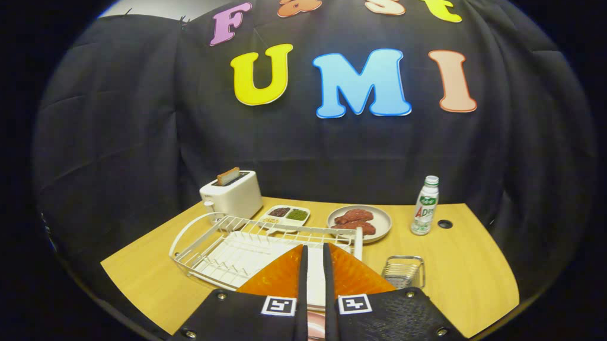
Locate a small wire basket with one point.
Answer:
[403,271]

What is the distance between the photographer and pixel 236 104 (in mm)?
807

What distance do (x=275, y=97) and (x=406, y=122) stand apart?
525mm

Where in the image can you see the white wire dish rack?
(239, 244)

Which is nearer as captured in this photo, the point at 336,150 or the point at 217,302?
the point at 217,302

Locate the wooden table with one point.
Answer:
[464, 280]

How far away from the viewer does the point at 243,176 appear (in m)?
0.69

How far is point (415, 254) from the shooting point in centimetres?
39.7

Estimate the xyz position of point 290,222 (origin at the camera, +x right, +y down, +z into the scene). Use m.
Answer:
(-0.045, 0.194, 0.614)

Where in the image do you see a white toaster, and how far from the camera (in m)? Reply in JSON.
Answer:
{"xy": [231, 194], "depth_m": 0.581}

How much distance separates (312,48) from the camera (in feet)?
2.09

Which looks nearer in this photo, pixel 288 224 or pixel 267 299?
pixel 267 299

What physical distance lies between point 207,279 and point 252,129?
68.7 cm

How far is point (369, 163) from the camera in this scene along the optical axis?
70.0 cm

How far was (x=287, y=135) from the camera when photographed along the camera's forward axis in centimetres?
77.9

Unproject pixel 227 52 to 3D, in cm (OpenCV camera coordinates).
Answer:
(-39.3, -66.9, 74.5)

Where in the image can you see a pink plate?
[317,331]

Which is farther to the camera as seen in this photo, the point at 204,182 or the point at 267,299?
the point at 204,182

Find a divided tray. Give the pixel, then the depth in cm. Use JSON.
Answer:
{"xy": [285, 216], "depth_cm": 66.0}

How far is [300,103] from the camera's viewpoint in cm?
72.2

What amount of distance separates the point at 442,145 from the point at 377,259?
0.52 meters

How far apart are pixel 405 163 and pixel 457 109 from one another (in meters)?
0.33

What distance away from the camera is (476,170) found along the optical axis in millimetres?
555
